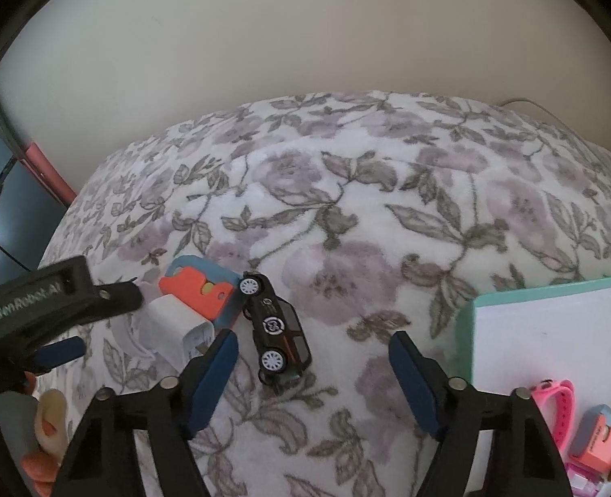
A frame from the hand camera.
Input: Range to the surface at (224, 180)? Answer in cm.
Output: About 24.9 cm from the camera.
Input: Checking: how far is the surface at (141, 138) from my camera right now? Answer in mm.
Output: I'd say 510 mm.
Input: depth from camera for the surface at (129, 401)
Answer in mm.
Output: Somewhere near 56 mm.
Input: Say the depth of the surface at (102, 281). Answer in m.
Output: Its depth is about 0.225 m.
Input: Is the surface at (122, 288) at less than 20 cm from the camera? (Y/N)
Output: Y
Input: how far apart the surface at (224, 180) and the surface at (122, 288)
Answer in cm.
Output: Around 16.5 cm.
